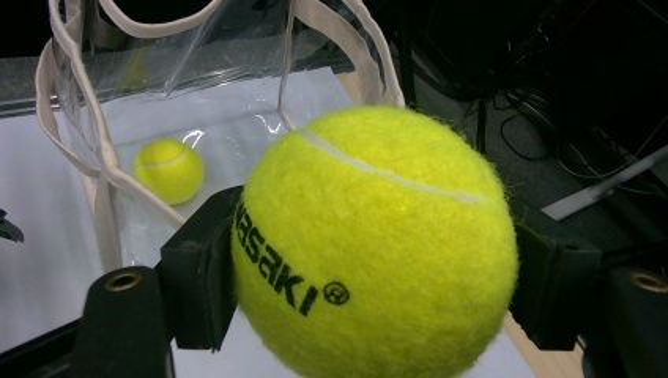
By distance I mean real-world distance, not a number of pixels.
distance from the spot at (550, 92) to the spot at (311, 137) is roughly 195 centimeters
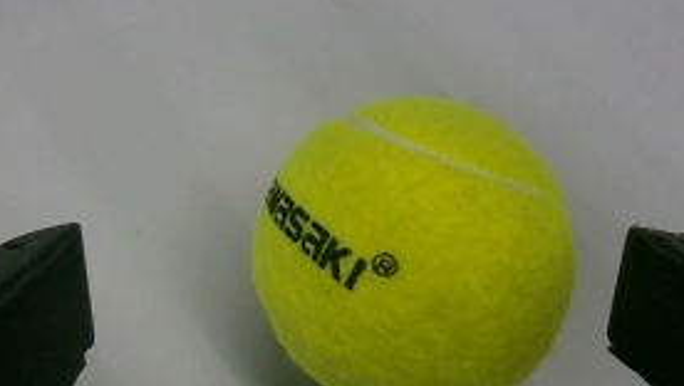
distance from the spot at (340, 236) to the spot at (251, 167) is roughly 7 centimeters
